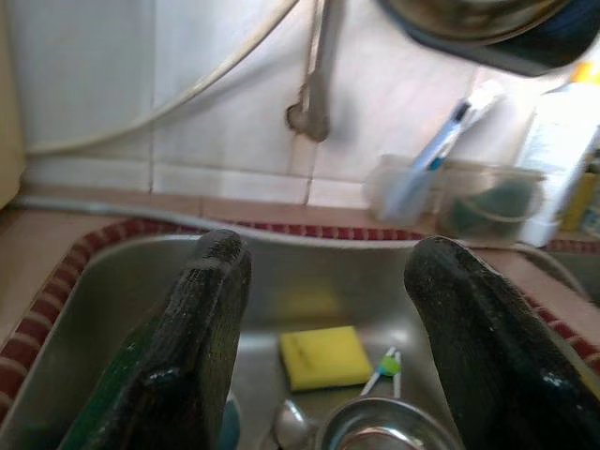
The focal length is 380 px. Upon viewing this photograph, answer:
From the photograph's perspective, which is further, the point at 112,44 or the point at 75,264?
the point at 112,44

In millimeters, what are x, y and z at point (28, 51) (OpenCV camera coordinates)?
(-255, -159, 353)

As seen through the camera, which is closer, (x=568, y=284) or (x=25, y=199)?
(x=25, y=199)

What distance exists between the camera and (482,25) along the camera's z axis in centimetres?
39.8

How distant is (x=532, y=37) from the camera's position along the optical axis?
429 millimetres

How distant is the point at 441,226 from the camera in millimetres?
467

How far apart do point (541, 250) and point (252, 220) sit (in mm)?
394

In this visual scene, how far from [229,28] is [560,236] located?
538 mm

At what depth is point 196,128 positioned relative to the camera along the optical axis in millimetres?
420

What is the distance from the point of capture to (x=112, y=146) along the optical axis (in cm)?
40.5

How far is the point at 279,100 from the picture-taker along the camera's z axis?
0.429m

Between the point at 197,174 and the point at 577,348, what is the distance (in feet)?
1.341

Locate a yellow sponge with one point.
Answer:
(325, 355)

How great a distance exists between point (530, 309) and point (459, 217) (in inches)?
15.92

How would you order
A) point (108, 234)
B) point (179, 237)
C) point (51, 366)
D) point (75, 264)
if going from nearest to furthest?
point (51, 366) → point (75, 264) → point (108, 234) → point (179, 237)

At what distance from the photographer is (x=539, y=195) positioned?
47.2 centimetres

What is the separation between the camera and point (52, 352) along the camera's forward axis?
0.232m

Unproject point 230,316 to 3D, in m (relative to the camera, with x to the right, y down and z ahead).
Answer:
(-0.015, 0.020, 0.078)
